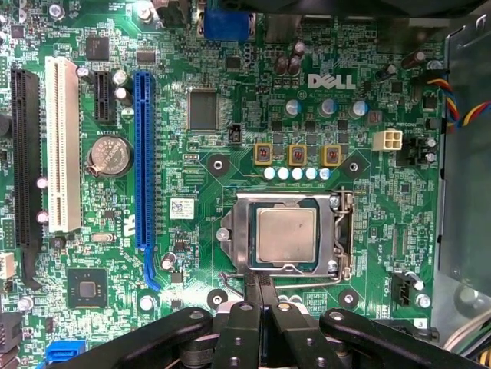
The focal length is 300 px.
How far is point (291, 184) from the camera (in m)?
0.167
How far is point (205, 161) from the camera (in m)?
0.165
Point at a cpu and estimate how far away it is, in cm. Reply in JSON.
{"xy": [286, 234], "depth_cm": 16.3}
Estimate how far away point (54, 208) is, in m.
0.150
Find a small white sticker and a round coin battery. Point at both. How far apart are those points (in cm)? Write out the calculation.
Small white sticker: at (182, 207), depth ≈ 16.6 cm
Round coin battery: at (108, 156), depth ≈ 15.7 cm
Difference across the image ≈ 4.6 cm
Depth difference = 16.6 - 15.7 = 0.9 cm
Distance = √(difference across the image² + depth difference²) = √(4.6² + 0.9²) = 4.7 cm
